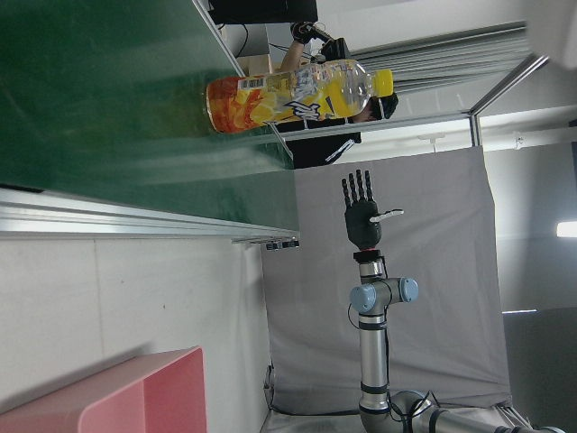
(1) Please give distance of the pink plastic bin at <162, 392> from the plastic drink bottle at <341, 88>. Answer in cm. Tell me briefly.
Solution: That's roughly 53.9 centimeters.
